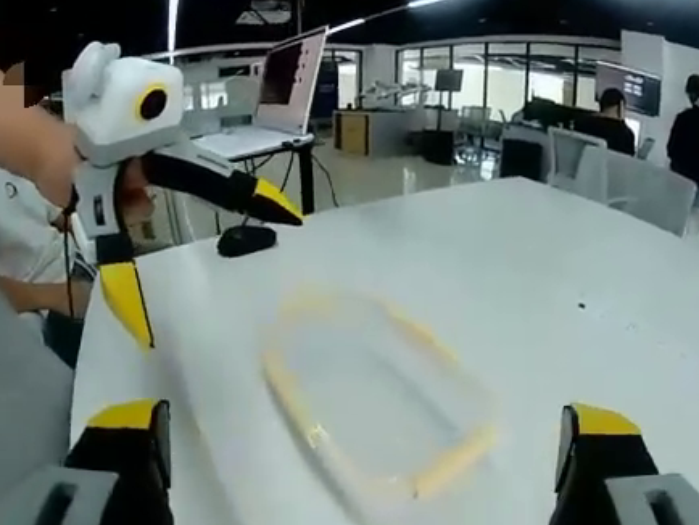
[request] Locate a dark mouse with one point.
[reply] <244, 240>
[request] Locate the laptop and estimate the distance from the camera (centimeters).
[reply] <271, 105>, 77.8 cm
[request] How far is pixel <495, 140> located from pixel <579, 63>? Report lengths in centimeters. Number only.
[reply] 211.9
